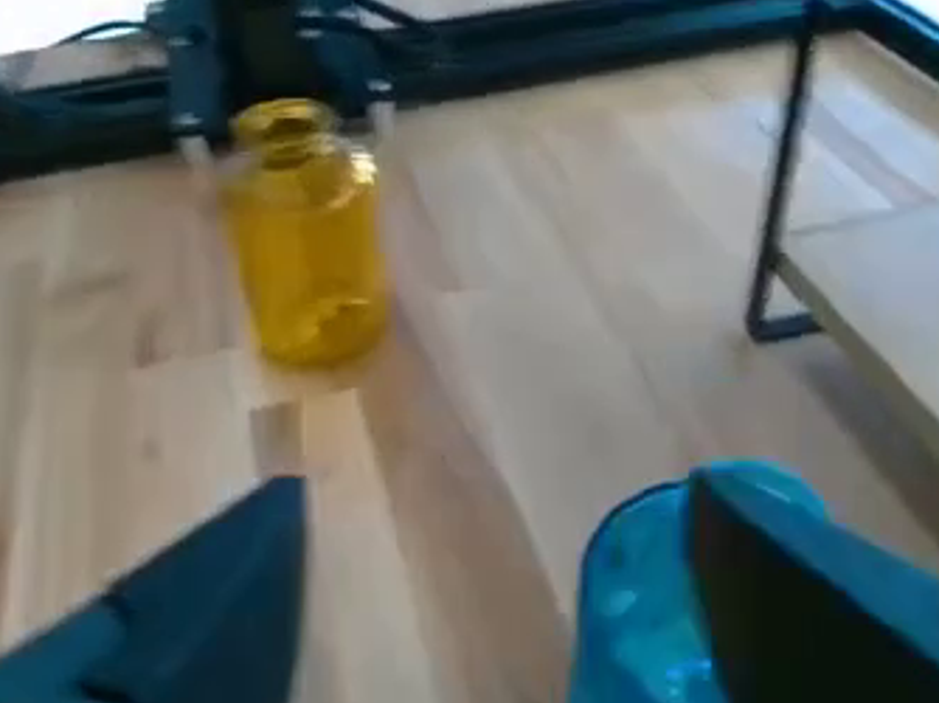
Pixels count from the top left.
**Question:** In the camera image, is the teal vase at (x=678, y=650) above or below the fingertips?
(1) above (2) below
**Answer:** 2

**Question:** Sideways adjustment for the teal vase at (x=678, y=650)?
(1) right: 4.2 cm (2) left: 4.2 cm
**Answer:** 1

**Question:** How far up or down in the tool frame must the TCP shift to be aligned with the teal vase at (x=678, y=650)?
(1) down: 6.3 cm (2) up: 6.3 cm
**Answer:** 1

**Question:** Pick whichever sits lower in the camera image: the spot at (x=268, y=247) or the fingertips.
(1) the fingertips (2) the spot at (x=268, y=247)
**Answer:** 1

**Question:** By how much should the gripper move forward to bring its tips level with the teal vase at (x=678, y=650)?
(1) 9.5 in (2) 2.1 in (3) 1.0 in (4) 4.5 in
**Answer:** 2

